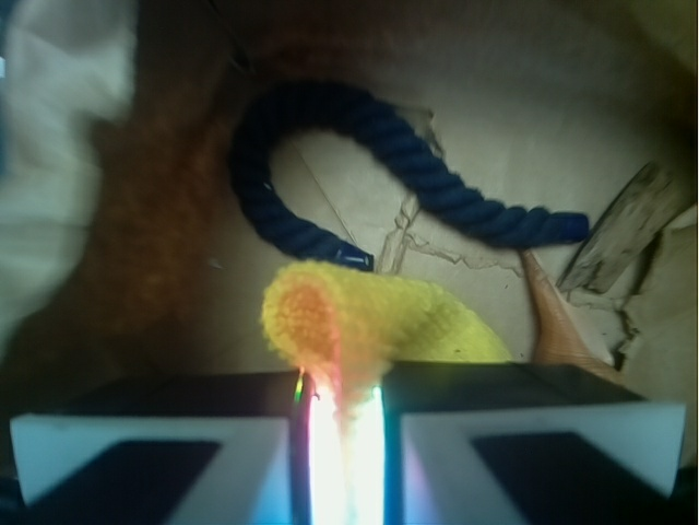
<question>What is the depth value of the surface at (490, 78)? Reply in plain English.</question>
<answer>The camera sees the surface at (490, 78) at a depth of 144 mm.</answer>
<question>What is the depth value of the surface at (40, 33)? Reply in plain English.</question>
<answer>The camera sees the surface at (40, 33) at a depth of 56 mm.</answer>
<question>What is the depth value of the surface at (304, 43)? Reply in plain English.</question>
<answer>The camera sees the surface at (304, 43) at a depth of 146 mm.</answer>
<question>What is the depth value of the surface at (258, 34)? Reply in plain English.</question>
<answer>The camera sees the surface at (258, 34) at a depth of 137 mm.</answer>
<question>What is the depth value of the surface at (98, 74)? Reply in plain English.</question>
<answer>The camera sees the surface at (98, 74) at a depth of 61 mm.</answer>
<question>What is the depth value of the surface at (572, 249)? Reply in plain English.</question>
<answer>The camera sees the surface at (572, 249) at a depth of 142 mm.</answer>
